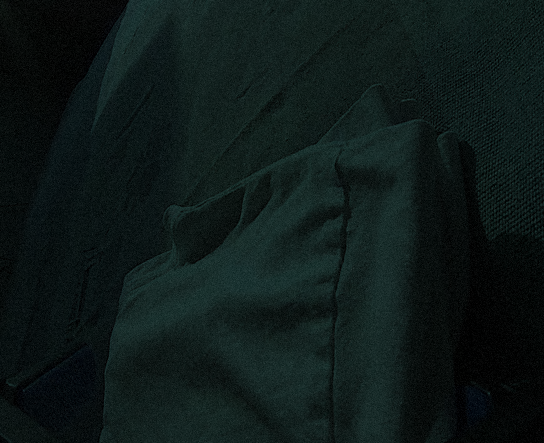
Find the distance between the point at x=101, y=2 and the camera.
Approx. 248.1 centimeters

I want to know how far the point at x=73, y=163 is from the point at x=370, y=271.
Approx. 87.7 centimeters

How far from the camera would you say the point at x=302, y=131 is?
Approx. 24.4 centimeters

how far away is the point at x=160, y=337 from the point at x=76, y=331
Approx. 33.2 centimeters

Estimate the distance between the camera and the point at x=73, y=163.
Approx. 90.6 centimeters

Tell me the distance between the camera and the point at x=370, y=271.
Approx. 14.4 centimeters

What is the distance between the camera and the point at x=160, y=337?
Approx. 22.3 centimeters

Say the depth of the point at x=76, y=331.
Approx. 50.4 centimeters

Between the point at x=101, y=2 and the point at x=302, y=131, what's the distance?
Approx. 272.0 centimeters

